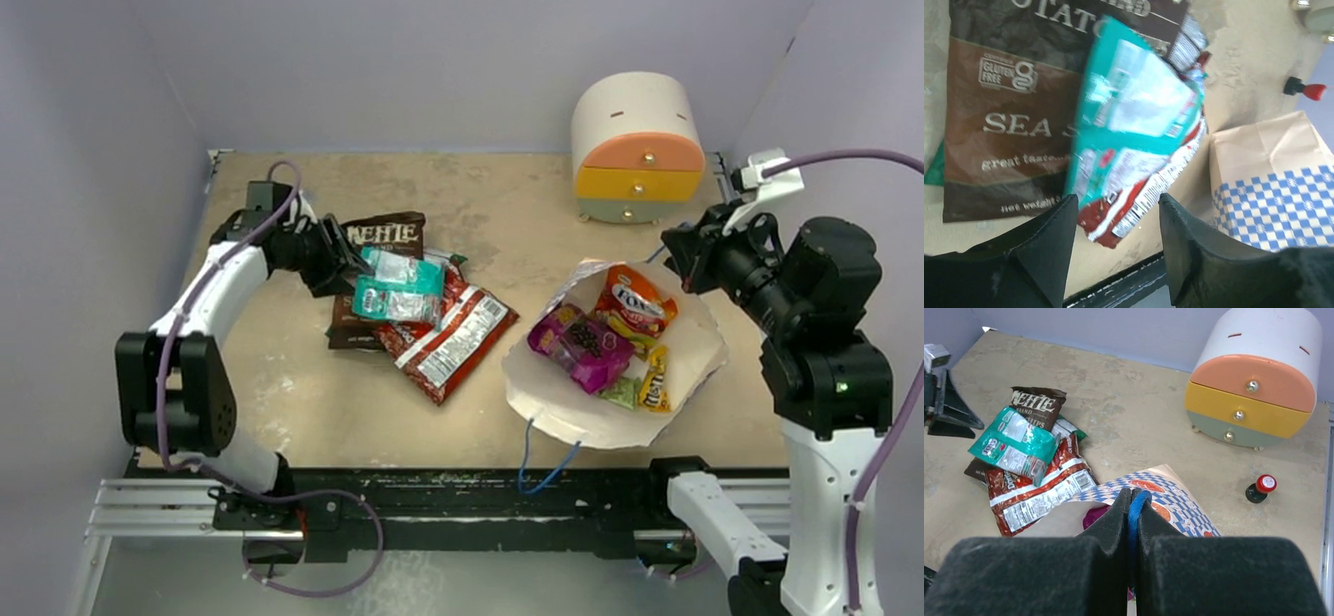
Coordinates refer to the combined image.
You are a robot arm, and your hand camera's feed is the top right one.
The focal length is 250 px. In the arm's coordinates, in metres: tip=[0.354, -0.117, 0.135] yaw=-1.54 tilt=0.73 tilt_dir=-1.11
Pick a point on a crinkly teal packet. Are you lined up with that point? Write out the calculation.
Crinkly teal packet: pixel (1135, 122)
Going straight down, the gripper lands at: (1075, 161)
Offset right in the picture ≈ 0.045 m
Offset up in the picture ≈ 0.024 m
Picture right, in the arm's axes = (cos(yaw), sin(yaw)) = (cos(-1.54), sin(-1.54)) = (0.031, -1.000)
Picture up, in the arm's axes = (-sin(yaw), cos(yaw)) = (1.000, 0.031)
Move = offset right × picture right + offset up × picture up = 0.045 × (0.031, -1.000) + 0.024 × (1.000, 0.031) = (0.025, -0.044) m
Goal = tip + move = (0.354, -0.117) + (0.025, -0.044) = (0.379, -0.161) m
Distance to move = √(0.025² + (-0.044)²) = 0.051 m
Lined up (within 0.02 m)? 0.051 ≥ 0.02, so no
